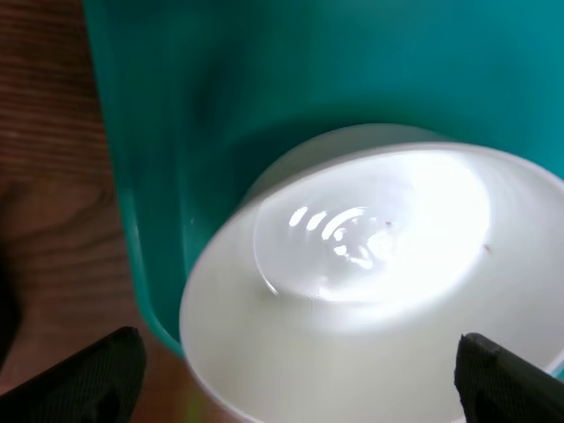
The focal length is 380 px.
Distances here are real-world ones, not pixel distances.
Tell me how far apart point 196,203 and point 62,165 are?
1.83 inches

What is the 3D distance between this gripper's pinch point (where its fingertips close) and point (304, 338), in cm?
5.4

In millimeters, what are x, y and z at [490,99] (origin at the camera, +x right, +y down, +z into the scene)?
(68, -36, 120)

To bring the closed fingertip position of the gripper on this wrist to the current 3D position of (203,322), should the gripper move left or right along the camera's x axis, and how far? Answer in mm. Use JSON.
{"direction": "left", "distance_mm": 28}

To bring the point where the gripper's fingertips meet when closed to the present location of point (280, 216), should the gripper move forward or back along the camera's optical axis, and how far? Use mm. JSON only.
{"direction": "forward", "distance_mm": 38}

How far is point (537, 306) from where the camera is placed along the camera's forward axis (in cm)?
11.4

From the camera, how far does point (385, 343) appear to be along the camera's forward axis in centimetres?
14.6

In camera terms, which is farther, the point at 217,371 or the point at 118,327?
the point at 118,327

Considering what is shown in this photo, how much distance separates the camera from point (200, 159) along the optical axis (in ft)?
0.428

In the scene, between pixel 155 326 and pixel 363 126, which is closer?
pixel 363 126

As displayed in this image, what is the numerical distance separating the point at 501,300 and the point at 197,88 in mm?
121

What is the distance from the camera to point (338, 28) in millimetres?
109

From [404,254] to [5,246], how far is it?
152 millimetres

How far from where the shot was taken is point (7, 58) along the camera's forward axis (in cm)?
11.6

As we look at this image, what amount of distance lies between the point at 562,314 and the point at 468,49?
8.4cm

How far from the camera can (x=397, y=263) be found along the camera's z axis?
14.2 centimetres

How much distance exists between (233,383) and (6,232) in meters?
0.103

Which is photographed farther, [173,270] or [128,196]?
[173,270]

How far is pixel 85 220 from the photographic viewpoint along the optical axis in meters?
0.146

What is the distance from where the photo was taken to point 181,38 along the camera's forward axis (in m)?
0.111

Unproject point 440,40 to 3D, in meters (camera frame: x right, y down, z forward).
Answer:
(0.047, -0.051, 0.111)

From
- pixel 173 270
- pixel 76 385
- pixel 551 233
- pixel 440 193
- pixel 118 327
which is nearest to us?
pixel 76 385

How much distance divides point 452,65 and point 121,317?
0.166m

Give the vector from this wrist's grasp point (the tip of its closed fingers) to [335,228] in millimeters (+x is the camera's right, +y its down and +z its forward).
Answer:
(15, -28, 40)

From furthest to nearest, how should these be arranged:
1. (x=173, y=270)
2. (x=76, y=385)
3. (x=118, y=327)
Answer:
(x=118, y=327) > (x=173, y=270) > (x=76, y=385)

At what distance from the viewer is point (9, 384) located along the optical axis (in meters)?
0.197

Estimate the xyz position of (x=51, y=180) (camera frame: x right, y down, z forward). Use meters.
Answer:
(-0.081, -0.011, 0.137)
